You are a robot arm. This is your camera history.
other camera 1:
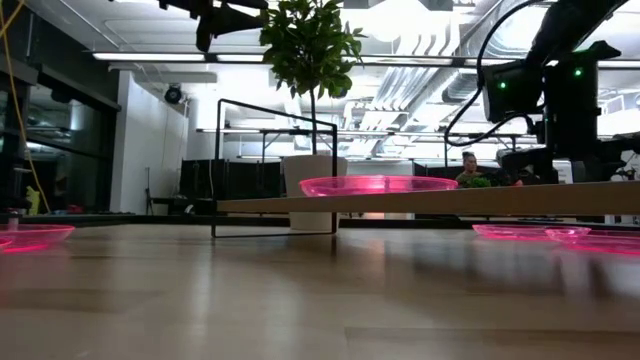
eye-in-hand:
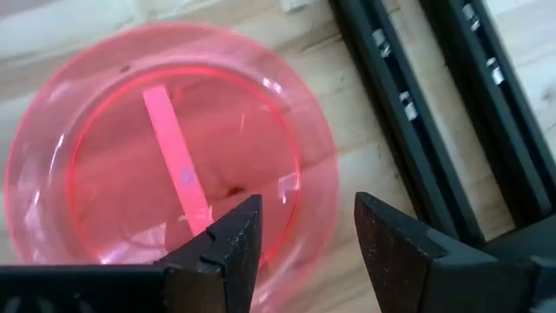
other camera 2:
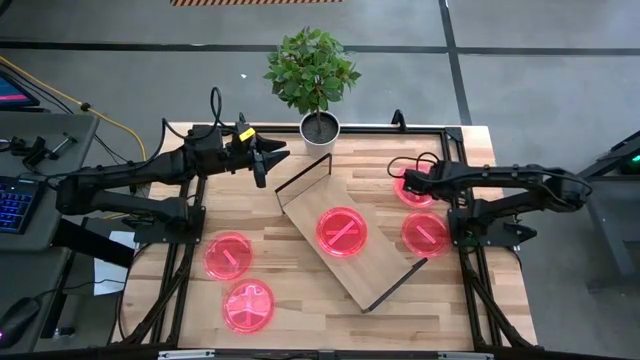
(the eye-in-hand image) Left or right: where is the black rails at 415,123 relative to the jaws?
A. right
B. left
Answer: A. right
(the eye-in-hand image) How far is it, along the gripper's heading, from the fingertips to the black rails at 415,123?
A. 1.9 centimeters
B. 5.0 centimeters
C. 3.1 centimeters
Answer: B. 5.0 centimeters
